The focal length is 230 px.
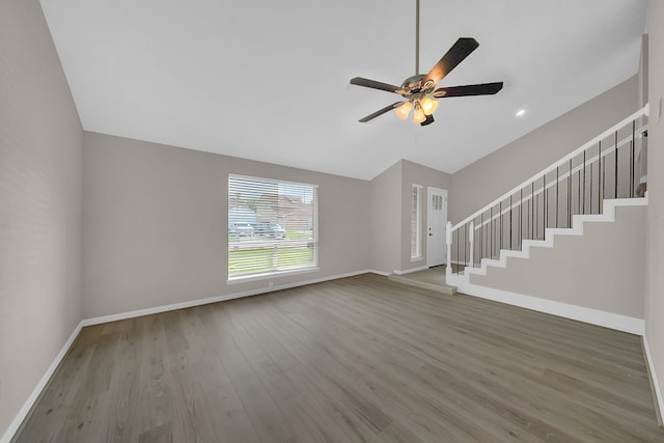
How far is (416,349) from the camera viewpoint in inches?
91.4

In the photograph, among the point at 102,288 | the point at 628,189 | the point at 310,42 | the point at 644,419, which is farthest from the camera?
the point at 628,189

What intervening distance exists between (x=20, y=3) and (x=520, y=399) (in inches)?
173

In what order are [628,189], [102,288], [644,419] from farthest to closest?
[628,189]
[102,288]
[644,419]

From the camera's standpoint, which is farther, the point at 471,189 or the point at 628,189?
the point at 471,189

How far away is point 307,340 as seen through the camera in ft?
8.23

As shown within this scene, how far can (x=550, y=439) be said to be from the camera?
1332 millimetres

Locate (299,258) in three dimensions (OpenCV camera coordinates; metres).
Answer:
(-0.68, 0.78, 4.77)

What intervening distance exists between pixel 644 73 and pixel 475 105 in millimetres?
2286

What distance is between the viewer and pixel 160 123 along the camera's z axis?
2.97 metres

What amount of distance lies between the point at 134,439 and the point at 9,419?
0.76 meters

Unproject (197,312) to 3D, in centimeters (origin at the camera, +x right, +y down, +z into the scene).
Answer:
(-193, 131, 327)

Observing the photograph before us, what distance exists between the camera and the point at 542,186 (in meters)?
5.00

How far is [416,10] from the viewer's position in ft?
7.07

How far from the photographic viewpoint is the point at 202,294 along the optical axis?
3613mm

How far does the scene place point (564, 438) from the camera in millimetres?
1340

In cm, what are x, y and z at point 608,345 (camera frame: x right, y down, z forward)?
(287, 129, 237)

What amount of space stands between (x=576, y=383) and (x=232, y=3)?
4.15 meters

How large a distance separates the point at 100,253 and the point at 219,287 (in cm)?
155

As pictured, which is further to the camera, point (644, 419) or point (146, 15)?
point (146, 15)

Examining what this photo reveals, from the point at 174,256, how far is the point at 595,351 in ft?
16.9

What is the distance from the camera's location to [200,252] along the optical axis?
3.59 meters

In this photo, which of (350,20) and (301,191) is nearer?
(350,20)
